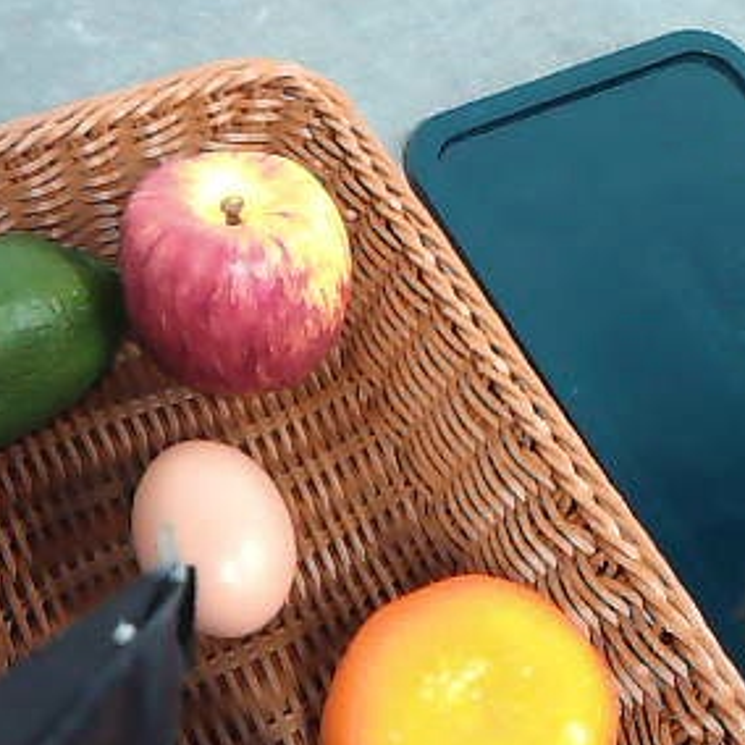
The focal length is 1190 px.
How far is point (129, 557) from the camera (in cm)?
36.3
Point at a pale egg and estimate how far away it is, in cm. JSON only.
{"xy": [208, 507], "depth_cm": 33.3}
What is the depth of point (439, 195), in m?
0.46
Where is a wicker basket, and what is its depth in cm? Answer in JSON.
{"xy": [426, 460], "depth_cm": 38.3}
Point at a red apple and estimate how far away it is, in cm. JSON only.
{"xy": [237, 255], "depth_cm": 34.5}
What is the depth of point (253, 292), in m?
0.35
